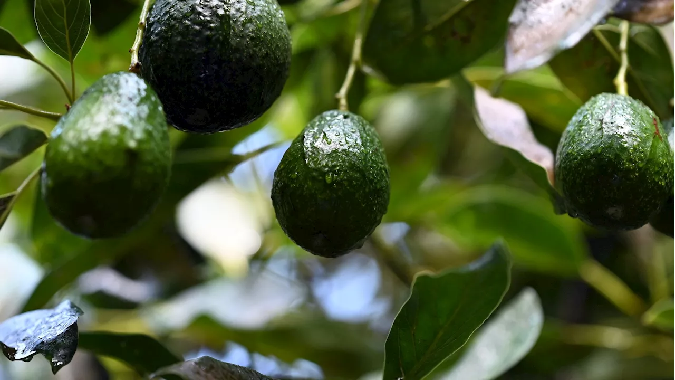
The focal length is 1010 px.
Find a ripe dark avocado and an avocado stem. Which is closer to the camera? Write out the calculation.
Ripe dark avocado: pixel (108, 159), depth ≈ 54.6 cm
Avocado stem: pixel (624, 59), depth ≈ 72.3 cm
Comparison: 54.6 < 72.3
Answer: ripe dark avocado
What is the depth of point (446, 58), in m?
0.76
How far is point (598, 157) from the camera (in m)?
0.64
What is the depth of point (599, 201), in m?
0.63
